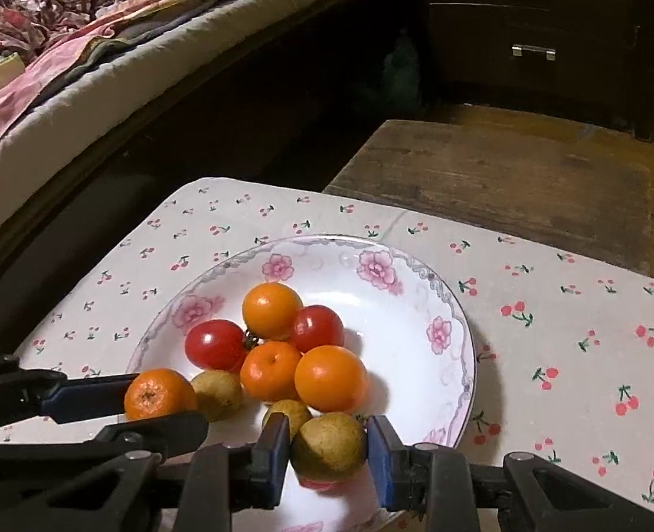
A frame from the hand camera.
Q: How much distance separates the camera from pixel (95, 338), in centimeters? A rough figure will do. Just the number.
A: 30
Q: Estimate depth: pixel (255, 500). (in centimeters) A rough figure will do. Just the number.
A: 9
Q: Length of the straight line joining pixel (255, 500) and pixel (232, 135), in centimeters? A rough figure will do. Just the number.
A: 52
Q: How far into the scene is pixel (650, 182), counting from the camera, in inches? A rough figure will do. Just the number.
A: 12
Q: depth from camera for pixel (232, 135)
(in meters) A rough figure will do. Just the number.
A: 0.55
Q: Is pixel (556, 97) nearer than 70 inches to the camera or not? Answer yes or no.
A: yes
